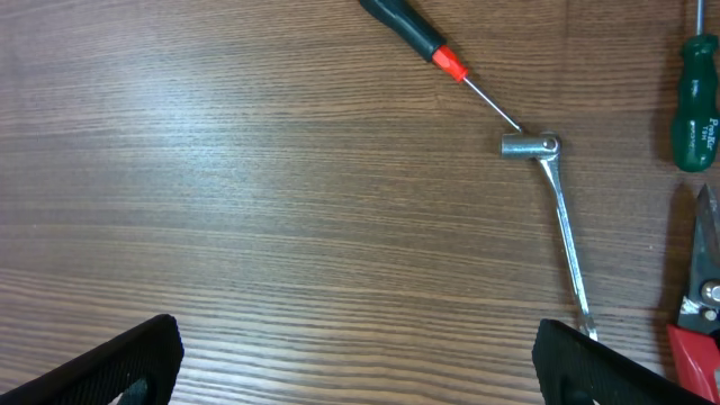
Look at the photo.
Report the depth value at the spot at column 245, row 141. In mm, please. 270
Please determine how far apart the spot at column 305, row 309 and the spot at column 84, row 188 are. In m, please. 0.21
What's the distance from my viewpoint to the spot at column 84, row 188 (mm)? 303
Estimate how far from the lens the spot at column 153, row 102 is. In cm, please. 29
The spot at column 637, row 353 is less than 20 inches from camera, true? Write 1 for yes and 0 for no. 1
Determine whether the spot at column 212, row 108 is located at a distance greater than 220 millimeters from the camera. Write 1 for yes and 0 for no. 1
